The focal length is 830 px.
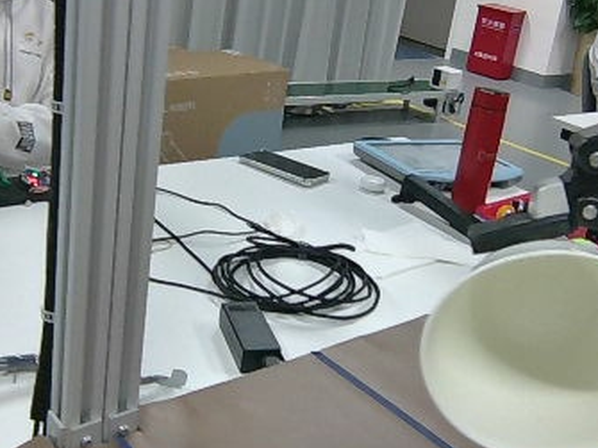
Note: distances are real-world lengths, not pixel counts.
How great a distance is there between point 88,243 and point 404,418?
13.40 inches

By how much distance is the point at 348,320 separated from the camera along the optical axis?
106.0cm

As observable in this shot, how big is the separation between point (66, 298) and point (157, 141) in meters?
0.129

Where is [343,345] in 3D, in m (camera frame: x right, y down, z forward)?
(0.046, 0.124, 0.853)

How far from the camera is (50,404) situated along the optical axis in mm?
642

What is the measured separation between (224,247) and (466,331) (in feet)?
2.723

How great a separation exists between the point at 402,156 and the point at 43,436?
3.641 ft

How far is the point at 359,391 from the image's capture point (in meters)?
0.783

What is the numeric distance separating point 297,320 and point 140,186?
1.613 feet

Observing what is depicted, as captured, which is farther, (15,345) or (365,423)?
(15,345)

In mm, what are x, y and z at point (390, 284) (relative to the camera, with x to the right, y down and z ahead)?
(129, 85, 1172)

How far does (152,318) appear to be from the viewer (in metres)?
0.997

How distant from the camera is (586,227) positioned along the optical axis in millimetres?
374

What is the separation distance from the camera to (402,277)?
1203 millimetres

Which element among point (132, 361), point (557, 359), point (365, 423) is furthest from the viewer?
point (365, 423)

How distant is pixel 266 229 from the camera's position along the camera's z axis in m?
1.279

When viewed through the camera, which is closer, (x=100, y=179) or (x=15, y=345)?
(x=100, y=179)

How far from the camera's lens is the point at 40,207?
4.075ft

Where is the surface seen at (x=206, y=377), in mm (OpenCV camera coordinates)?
(-99, 164, 900)

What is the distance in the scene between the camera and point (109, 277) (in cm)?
59.7

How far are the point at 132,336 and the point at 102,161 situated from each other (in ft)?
0.487

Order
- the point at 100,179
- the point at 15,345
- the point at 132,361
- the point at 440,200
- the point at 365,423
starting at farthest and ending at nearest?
the point at 440,200 > the point at 15,345 > the point at 365,423 > the point at 132,361 > the point at 100,179

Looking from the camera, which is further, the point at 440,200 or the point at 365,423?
the point at 440,200
